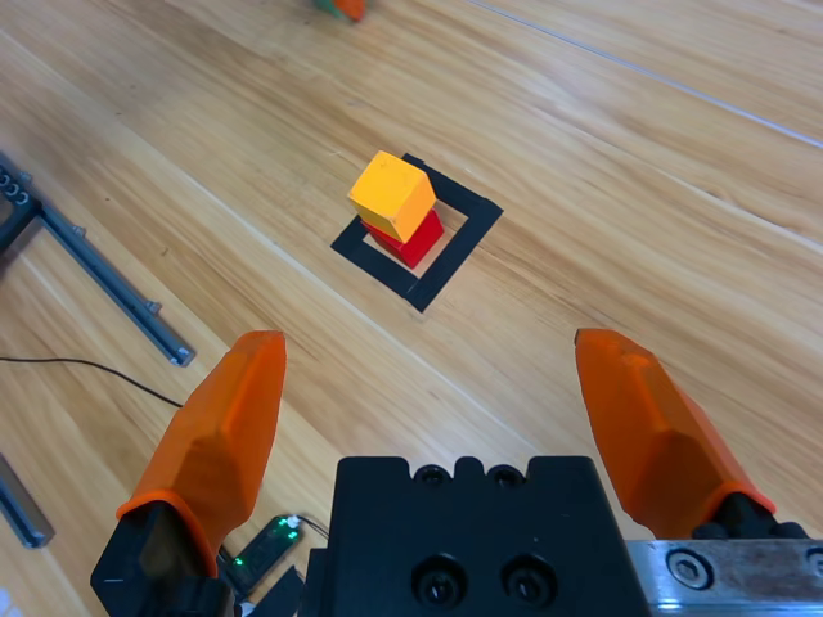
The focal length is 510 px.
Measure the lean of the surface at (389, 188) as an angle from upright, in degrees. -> 89
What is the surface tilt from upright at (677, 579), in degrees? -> 42
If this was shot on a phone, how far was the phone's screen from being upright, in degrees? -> 67
